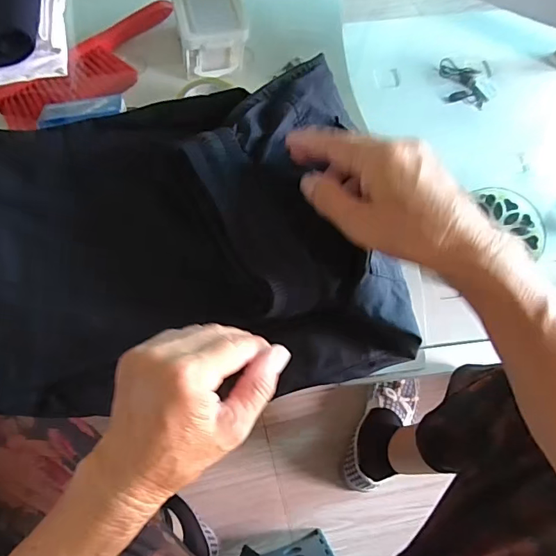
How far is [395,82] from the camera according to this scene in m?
0.856

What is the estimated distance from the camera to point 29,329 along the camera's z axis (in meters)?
0.328

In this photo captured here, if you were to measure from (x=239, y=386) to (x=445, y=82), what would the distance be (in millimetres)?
810

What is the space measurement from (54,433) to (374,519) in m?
0.589

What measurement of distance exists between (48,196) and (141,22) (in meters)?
0.454

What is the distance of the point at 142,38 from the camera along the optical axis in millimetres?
695

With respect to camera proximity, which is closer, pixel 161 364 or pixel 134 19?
pixel 161 364

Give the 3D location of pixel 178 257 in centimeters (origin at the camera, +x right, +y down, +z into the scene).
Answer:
(-9.6, -1.7, 40.2)

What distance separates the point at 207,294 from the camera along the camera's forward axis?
0.406 meters

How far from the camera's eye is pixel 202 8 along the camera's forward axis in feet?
2.183

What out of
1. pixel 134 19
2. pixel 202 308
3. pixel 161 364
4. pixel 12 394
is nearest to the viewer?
pixel 161 364

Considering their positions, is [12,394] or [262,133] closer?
[12,394]

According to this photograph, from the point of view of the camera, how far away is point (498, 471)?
1.468 ft

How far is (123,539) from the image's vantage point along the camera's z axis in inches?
8.91

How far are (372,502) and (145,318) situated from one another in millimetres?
585

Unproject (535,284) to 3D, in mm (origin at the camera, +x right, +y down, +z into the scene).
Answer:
(389, 17, 754)

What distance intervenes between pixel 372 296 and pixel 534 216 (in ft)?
1.582

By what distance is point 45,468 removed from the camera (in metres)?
0.340

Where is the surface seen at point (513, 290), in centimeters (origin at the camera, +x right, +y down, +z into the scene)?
(13.0, 1.0, 27.5)

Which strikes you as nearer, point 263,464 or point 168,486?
point 168,486

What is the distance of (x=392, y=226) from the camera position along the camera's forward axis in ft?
0.965

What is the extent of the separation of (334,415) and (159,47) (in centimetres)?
68.9

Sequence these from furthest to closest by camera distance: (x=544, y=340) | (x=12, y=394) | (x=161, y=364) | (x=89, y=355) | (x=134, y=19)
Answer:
(x=134, y=19)
(x=89, y=355)
(x=12, y=394)
(x=544, y=340)
(x=161, y=364)
